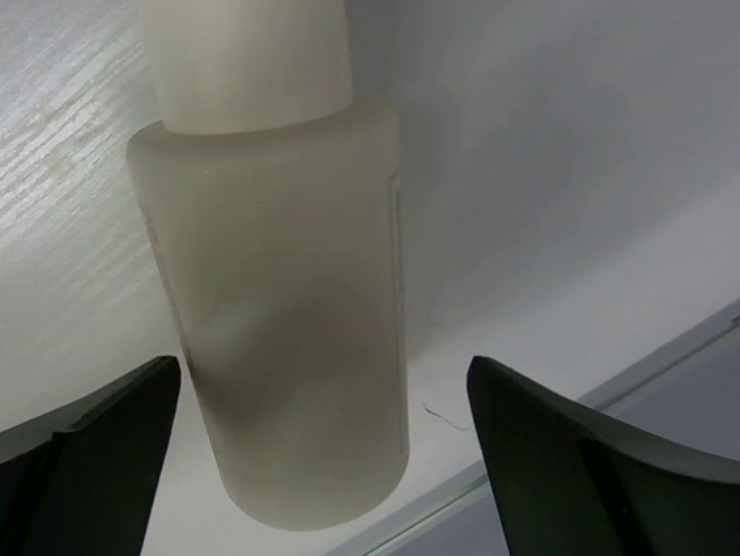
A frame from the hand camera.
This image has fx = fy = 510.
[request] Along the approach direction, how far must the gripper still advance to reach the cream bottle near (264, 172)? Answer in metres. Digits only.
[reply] 0.005
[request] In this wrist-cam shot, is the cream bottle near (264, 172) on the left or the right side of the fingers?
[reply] left
